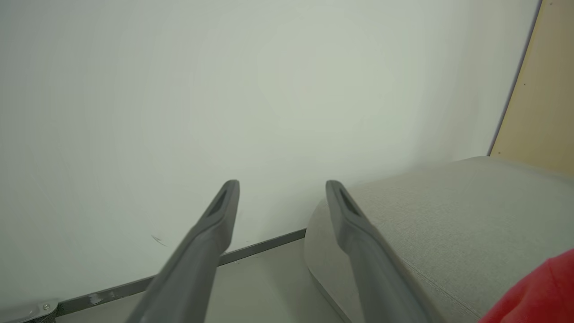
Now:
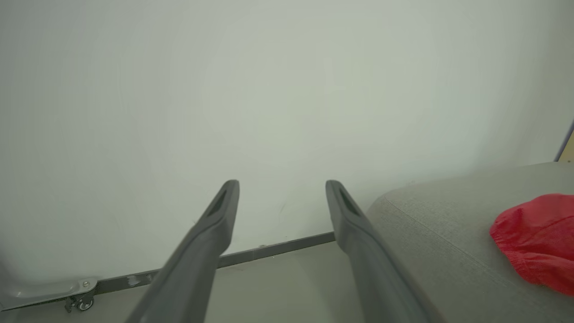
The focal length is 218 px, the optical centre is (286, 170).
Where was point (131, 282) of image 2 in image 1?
[93, 301]
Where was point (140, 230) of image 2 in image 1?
[98, 249]
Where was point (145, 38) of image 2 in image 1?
[92, 67]
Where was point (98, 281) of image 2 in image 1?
[59, 303]
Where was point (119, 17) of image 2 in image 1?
[65, 49]
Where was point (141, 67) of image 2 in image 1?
[90, 94]
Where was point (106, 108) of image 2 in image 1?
[56, 134]
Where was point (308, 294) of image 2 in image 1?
[267, 293]
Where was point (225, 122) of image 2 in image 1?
[177, 140]
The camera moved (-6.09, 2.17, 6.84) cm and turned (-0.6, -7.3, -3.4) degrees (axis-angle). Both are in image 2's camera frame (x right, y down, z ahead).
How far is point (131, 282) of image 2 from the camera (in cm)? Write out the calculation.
Same point in image 1: (93, 301)
Lens distortion: too large to triangulate
Depth ≈ 64.4 cm
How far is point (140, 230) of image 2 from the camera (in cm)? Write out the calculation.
Same point in image 1: (98, 249)
Lens distortion: too large to triangulate
Depth ≈ 60.7 cm
